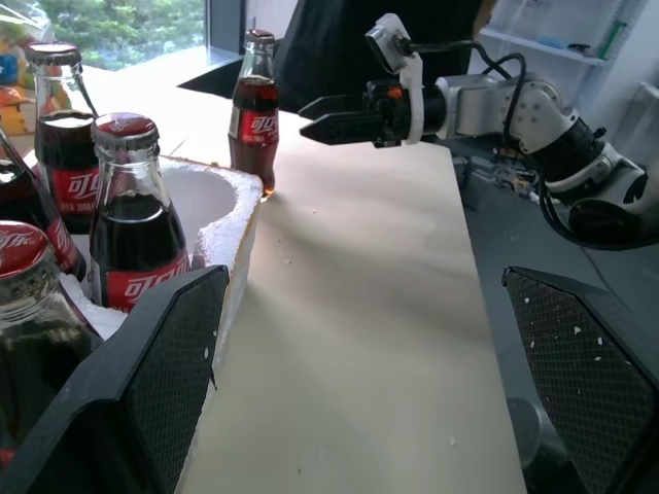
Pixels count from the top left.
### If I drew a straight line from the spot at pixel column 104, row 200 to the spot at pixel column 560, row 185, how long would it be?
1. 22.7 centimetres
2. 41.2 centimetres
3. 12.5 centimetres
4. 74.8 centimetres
2

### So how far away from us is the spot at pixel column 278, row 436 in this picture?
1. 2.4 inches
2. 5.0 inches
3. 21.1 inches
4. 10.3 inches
4

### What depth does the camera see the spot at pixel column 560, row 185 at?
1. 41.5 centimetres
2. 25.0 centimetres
1

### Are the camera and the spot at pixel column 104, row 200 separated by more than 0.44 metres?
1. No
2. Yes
1

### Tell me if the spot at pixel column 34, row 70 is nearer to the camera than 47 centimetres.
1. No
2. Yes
2

